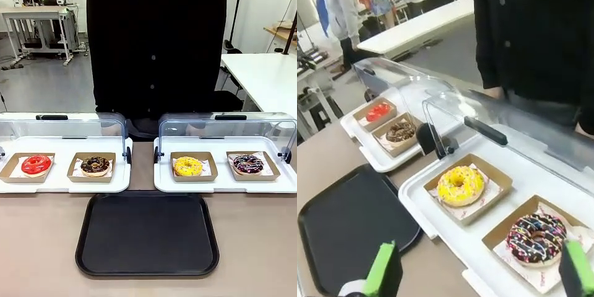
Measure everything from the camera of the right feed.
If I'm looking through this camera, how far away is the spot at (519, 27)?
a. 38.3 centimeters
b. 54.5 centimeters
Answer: b
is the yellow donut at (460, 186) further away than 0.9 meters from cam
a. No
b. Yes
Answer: a
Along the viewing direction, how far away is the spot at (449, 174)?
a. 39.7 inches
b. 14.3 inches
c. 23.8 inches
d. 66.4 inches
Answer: c
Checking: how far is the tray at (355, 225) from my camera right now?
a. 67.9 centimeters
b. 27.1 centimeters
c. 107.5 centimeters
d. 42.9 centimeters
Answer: a
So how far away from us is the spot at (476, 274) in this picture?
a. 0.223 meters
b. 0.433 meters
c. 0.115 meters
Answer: b
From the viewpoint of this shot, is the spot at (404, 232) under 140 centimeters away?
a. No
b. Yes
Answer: b
